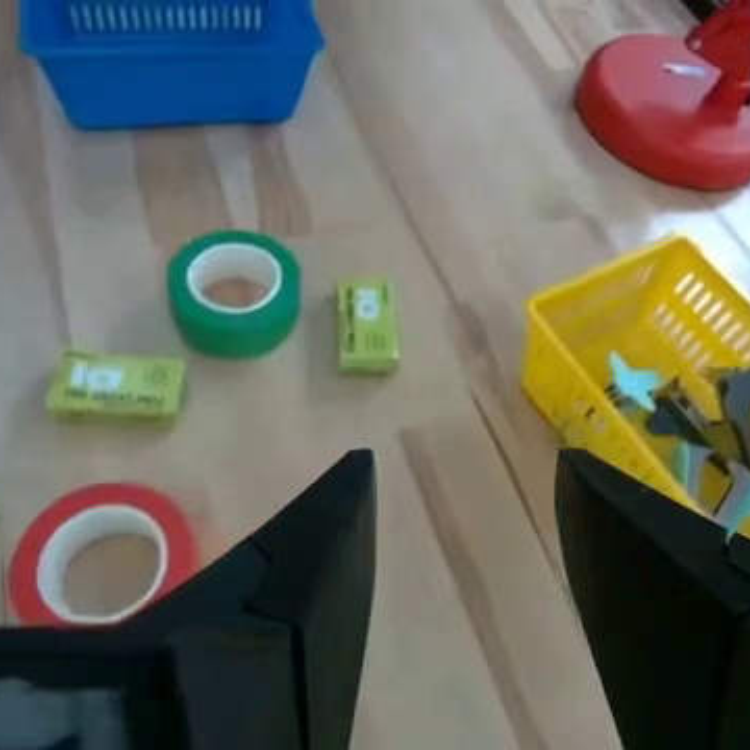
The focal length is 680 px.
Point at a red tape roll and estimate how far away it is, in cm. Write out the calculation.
Pixel: (103, 511)
Edges: (13, 554), (196, 554)
Size in pixels = 196 − 13 = 183 px
Real size ≈ 6.2 cm
Depth = focal length × real size ÷ size in pixels = 680 × 6.2 ÷ 183 = 23.0 cm
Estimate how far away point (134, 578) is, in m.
0.262
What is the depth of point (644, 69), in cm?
48.6
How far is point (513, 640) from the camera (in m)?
0.279
